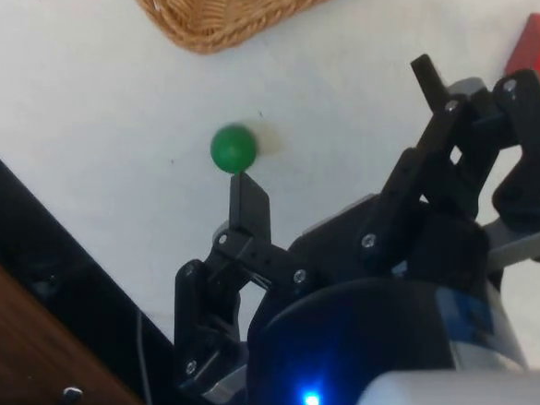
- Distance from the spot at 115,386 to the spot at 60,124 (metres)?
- 0.572 m
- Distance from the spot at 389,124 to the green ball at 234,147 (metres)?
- 0.138 m
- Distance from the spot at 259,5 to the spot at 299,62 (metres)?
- 0.097 m
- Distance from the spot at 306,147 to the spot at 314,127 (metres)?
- 0.024 m
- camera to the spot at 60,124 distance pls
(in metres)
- 0.558 m
